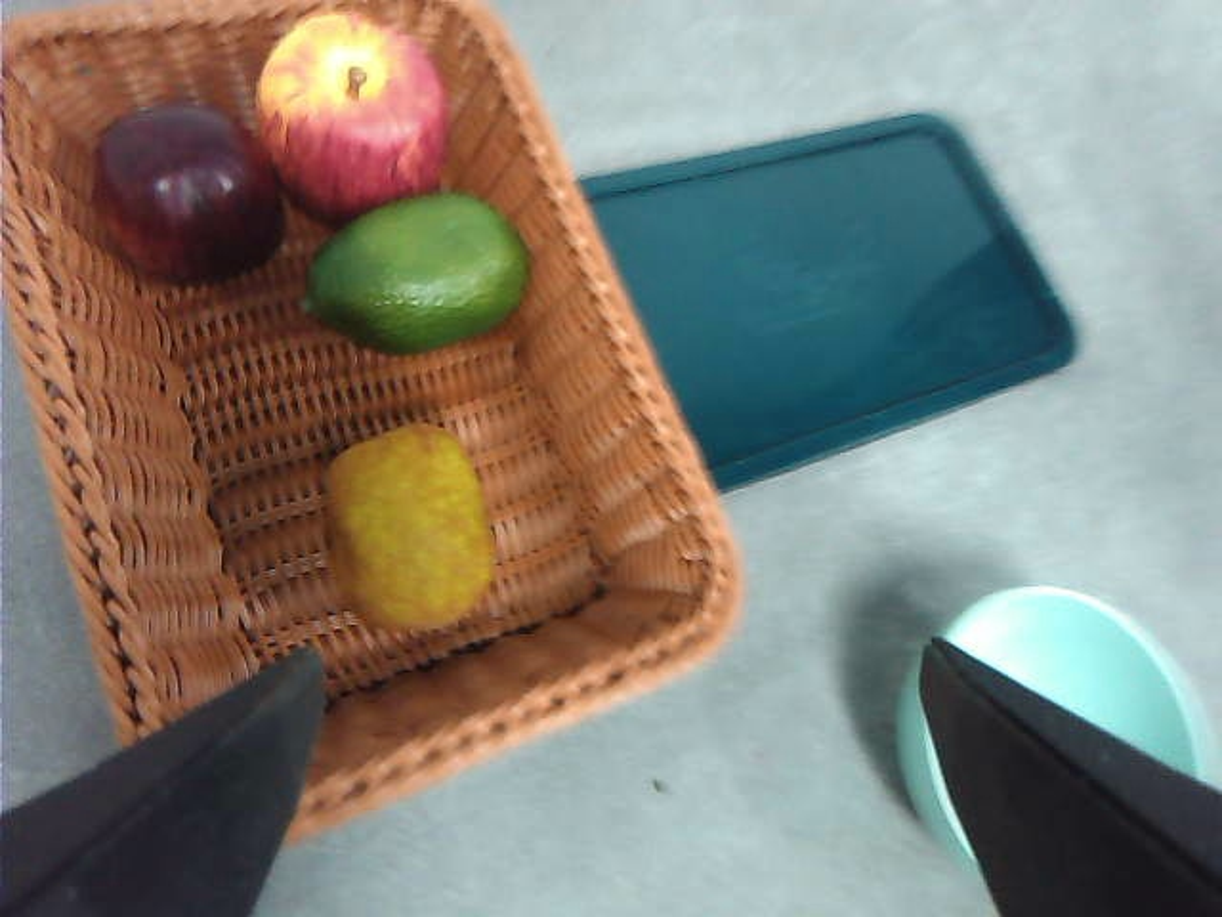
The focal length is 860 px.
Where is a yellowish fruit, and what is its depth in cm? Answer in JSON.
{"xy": [411, 526], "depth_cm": 28.6}
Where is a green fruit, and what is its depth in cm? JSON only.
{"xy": [422, 272], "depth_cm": 31.6}
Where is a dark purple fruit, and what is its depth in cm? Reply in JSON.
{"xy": [189, 190], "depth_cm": 29.8}
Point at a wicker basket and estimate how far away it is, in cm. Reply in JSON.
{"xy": [631, 497], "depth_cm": 33.0}
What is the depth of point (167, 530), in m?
0.286
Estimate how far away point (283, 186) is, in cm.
33.0
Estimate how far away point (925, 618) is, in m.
0.388
